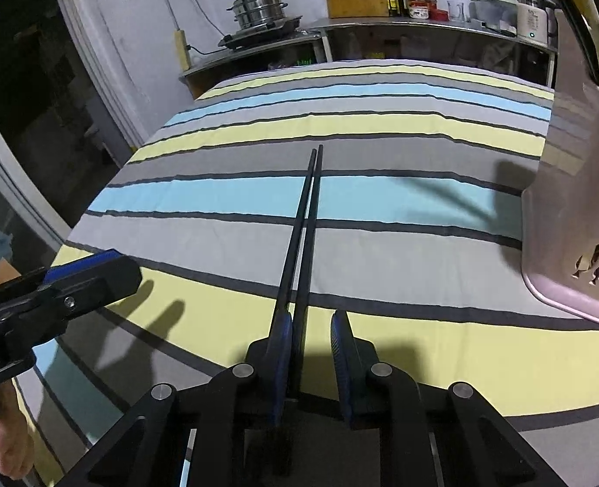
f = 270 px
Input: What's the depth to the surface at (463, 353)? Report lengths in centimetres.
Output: Depth: 9.8 cm.
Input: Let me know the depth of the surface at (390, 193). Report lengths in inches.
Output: The camera is 6.7 in from the surface at (390, 193).
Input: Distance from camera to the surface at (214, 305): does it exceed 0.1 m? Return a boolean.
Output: True
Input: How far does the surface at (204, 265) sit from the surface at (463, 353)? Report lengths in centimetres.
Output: Somewhere around 16.2 cm.
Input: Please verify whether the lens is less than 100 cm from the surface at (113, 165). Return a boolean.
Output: False
